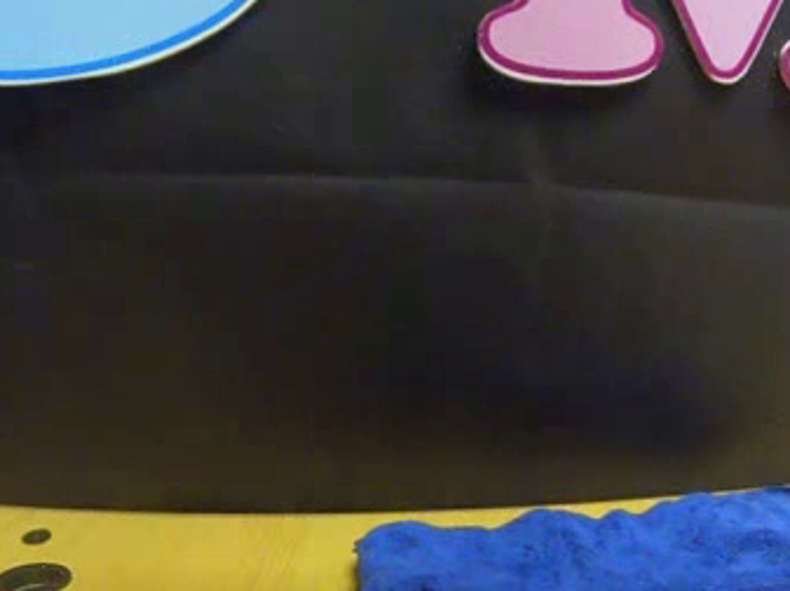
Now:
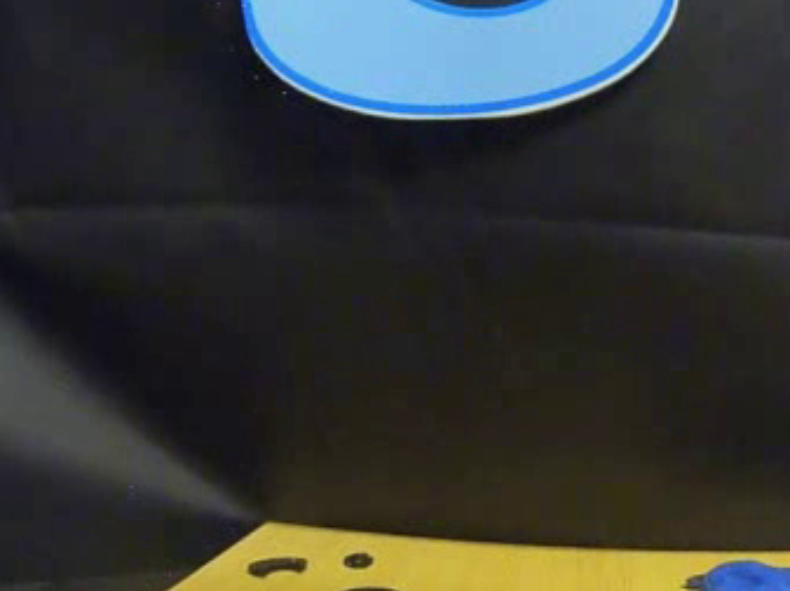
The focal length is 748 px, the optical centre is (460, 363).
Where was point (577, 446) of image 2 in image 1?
[224, 410]
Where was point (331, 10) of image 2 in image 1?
out of view
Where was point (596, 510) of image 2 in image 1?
[259, 475]
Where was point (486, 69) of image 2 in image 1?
[94, 27]
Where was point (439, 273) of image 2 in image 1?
[63, 239]
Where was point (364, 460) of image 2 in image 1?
[29, 436]
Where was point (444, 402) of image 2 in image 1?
[87, 371]
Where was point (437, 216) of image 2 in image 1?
[55, 182]
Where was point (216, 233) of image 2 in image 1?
out of view
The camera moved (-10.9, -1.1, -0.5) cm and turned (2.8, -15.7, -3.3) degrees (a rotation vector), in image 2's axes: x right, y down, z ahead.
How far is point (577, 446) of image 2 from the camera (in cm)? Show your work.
Same point in image 1: (224, 410)
Lens distortion: too large to triangulate
Estimated depth ≈ 53.0 cm
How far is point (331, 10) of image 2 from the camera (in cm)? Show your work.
Same point in image 1: out of view, so can't triangulate
Estimated depth ≈ 41.6 cm
